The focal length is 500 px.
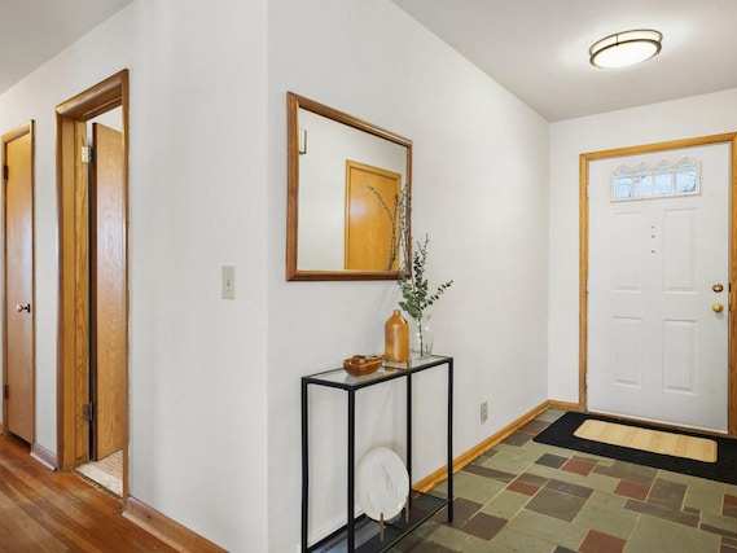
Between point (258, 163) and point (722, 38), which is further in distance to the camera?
point (722, 38)

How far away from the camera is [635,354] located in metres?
3.98

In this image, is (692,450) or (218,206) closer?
(218,206)

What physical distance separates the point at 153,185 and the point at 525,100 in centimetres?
277

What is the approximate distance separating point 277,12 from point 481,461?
8.55 feet

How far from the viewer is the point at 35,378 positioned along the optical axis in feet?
9.76

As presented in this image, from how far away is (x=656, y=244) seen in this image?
3.87 m

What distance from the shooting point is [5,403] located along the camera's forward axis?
10.9ft

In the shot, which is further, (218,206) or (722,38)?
(722,38)

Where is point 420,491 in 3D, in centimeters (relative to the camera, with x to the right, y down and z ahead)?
(25, 106, 246)

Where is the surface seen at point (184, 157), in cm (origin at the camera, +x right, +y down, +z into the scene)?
(-76, -49, 202)

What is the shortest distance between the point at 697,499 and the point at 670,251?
6.22ft

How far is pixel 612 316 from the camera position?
4.08 metres

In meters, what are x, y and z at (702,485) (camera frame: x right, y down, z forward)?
(1.81, 1.13, 2.76)

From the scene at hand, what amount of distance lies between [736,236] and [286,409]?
3450 millimetres

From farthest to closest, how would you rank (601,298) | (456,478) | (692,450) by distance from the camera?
(601,298), (692,450), (456,478)

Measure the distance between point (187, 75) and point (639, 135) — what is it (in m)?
3.44

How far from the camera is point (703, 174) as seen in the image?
146 inches

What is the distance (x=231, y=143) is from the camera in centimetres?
185

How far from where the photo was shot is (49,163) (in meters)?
2.86

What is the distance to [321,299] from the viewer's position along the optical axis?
1962mm

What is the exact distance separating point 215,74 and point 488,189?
1.95 metres

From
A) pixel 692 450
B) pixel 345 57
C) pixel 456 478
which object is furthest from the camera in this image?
pixel 692 450
